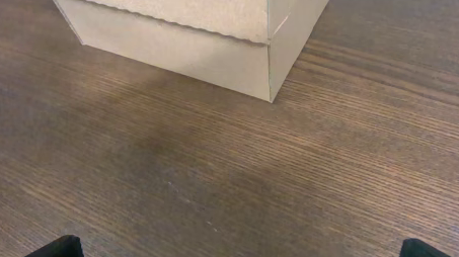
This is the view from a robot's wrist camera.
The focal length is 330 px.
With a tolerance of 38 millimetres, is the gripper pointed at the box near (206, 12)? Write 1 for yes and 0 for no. 0
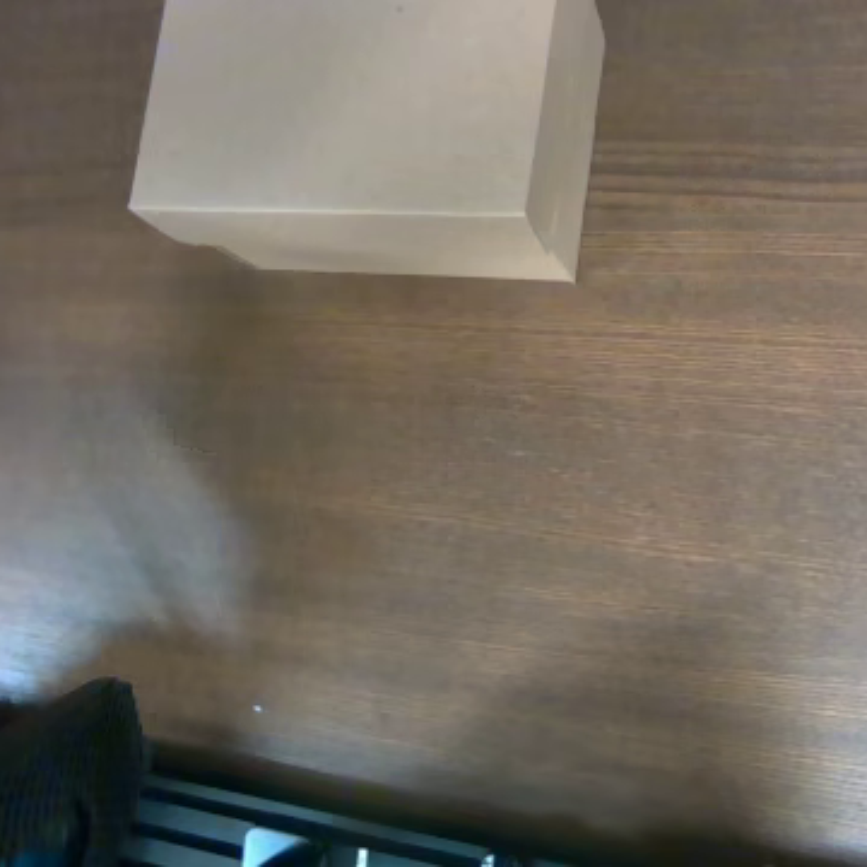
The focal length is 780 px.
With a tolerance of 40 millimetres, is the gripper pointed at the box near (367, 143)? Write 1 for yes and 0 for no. 0
